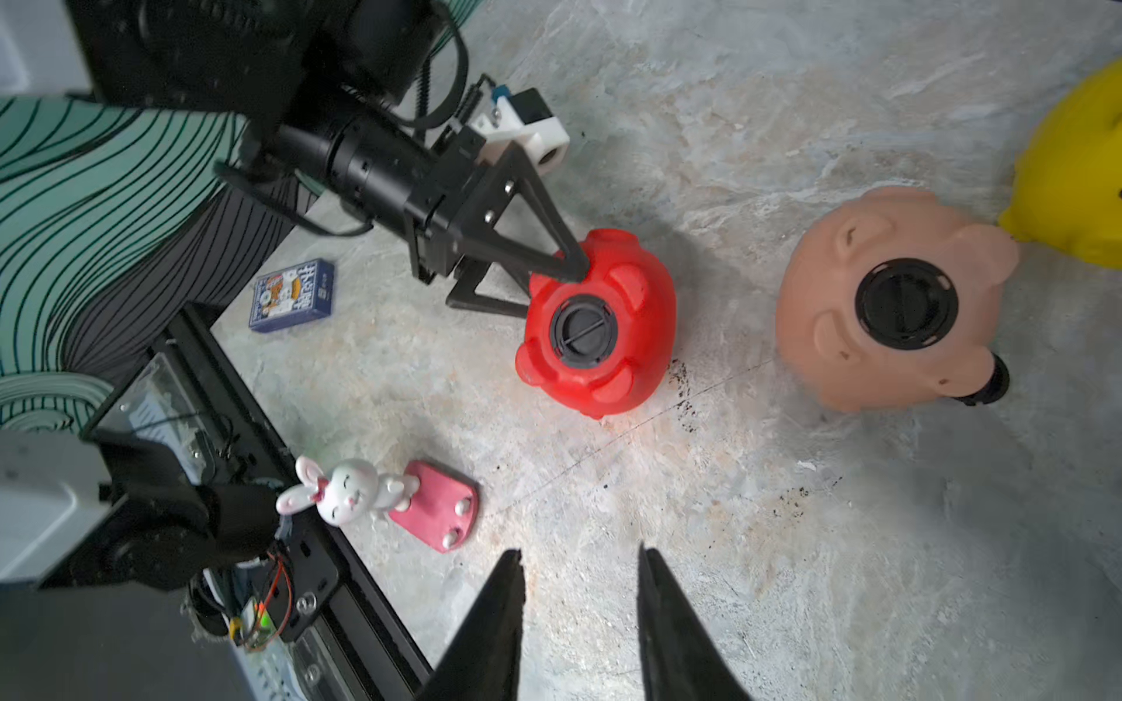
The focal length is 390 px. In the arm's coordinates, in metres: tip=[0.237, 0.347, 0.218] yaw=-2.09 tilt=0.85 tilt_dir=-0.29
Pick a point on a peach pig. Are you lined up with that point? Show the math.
Peach pig: pixel (851, 375)
Where the gripper would land if it went straight down: (647, 524)
Gap right in the picture ≈ 0.118 m
Gap up in the picture ≈ 0.073 m
Picture right, in the arm's axes = (cos(yaw), sin(yaw)) = (cos(-2.09), sin(-2.09)) = (-0.496, -0.868)
Picture up, in the arm's axes = (-sin(yaw), cos(yaw)) = (0.868, -0.496)
Move = gap right × picture right + gap up × picture up = 0.118 × (-0.496, -0.868) + 0.073 × (0.868, -0.496) = (0.005, -0.139) m
New position = tip + move = (0.237, 0.347) + (0.005, -0.139) = (0.242, 0.208) m
Length of the move = √(0.005² + (-0.139)²) = 0.139 m
Lined up (within 0.02 m)? 0.139 ≥ 0.02, so no
